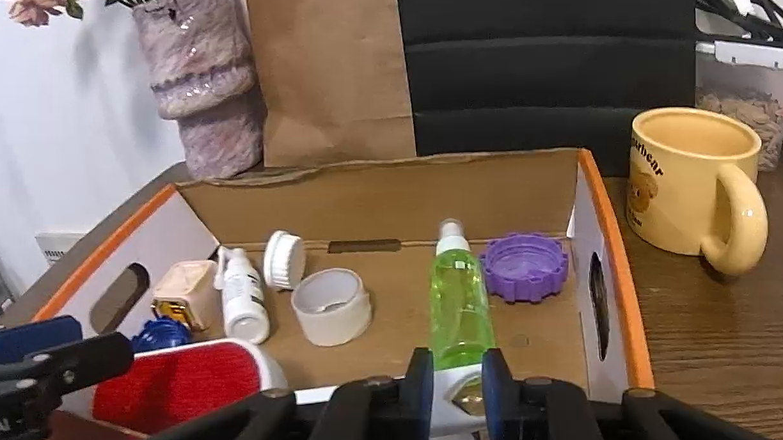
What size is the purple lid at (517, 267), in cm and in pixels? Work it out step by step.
Real size ≈ 5.1 cm
Opposite edges: (482, 267), (567, 267)
Size in pixels = 567 - 482 = 85 px
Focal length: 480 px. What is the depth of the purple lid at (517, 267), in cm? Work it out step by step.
Distance from the camera = focal length · real size / size in pixels = 480 · 5.1 / 85 = 28.8 cm
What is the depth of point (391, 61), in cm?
43.3
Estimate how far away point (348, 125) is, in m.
0.47
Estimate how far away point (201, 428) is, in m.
0.07
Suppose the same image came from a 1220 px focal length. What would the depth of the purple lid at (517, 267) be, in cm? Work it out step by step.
Distance from the camera = focal length · real size / size in pixels = 1220 · 5.1 / 85 = 73.2 cm
